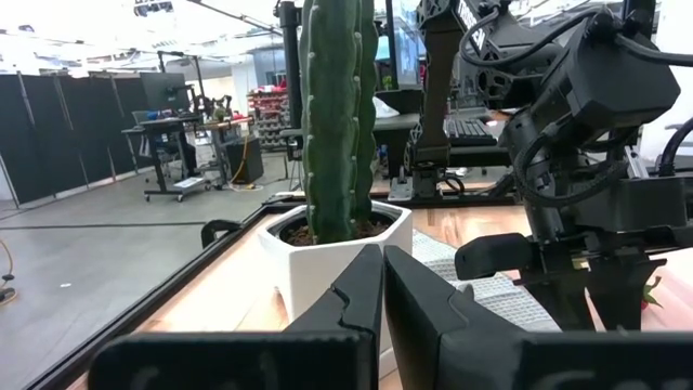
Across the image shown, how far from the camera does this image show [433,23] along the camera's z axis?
20.62 inches

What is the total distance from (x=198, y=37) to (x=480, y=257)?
19.102 ft

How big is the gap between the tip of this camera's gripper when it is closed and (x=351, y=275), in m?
0.030

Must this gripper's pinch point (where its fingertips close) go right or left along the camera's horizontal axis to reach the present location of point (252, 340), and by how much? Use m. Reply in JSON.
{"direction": "left", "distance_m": 0.020}

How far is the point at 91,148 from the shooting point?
186.36 inches

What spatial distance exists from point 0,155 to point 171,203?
2.006 m

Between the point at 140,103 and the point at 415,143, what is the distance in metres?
5.397

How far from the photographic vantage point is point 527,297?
0.412m

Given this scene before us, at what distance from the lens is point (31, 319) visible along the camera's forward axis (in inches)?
81.18

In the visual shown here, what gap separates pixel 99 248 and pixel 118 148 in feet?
8.830

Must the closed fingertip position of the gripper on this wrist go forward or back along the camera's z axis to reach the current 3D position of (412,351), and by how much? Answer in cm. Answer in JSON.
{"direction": "back", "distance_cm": 3.7}

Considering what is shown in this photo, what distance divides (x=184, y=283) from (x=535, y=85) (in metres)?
0.539

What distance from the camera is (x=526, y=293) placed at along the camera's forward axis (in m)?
0.420

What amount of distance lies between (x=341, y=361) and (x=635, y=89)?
256 millimetres

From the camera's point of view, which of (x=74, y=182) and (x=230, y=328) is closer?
(x=230, y=328)

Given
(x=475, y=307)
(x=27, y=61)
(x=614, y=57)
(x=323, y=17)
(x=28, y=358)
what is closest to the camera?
(x=475, y=307)

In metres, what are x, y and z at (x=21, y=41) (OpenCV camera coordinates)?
(-4.125, -1.971, 4.370)

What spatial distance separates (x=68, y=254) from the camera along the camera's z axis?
9.567ft

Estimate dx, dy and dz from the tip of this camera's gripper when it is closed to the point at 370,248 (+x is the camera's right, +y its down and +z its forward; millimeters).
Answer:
(-4, -5, -7)

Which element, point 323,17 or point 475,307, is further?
point 323,17

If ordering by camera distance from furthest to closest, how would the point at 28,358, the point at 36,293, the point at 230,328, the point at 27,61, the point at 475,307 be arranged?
the point at 27,61, the point at 36,293, the point at 28,358, the point at 230,328, the point at 475,307

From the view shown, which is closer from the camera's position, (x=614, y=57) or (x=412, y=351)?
(x=412, y=351)

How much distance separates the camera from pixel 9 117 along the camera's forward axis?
156.71 inches

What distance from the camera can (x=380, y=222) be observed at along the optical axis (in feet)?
1.179

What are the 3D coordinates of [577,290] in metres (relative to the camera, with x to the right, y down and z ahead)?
(0.166, 0.067, 0.254)

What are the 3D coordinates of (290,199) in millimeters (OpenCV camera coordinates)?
(-148, 3, 885)

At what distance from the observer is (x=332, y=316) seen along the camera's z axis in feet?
0.206
